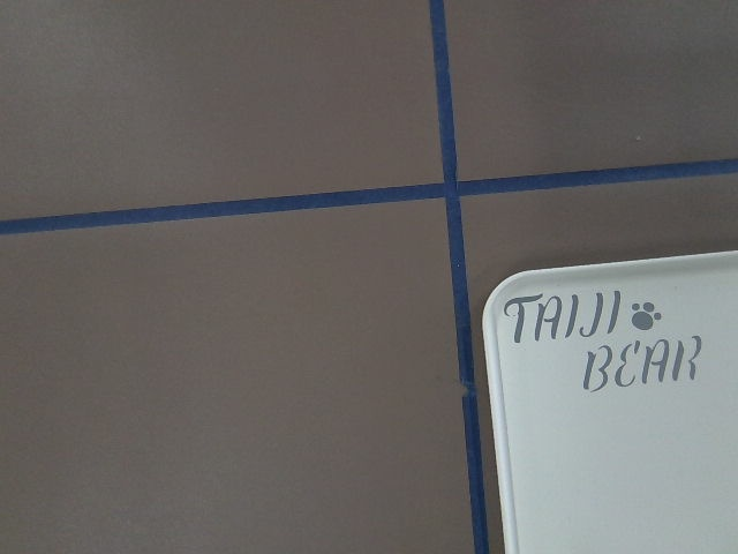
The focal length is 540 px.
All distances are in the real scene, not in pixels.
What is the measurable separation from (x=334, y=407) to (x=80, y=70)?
290 mm

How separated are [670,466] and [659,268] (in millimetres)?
133

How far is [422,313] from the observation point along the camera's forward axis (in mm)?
365

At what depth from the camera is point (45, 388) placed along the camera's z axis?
0.370 metres

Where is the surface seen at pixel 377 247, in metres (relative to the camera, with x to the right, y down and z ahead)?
(0.005, -0.022, 0.365)

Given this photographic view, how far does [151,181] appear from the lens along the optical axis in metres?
0.368

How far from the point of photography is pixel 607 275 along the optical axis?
0.359 m

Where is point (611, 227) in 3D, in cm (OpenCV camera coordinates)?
(16.3, -3.5, 36.2)

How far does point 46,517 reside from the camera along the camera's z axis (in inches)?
14.60

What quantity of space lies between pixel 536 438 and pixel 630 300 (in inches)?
4.39

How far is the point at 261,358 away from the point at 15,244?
0.188m

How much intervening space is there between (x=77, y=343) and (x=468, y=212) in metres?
0.283

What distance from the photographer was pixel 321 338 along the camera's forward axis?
1.202 ft

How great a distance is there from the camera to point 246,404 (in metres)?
0.368

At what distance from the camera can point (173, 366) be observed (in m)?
0.368

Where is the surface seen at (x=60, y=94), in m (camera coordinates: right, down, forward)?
(-0.213, -0.128, 0.368)

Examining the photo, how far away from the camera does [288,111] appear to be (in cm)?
36.5

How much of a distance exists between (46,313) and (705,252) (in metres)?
0.451
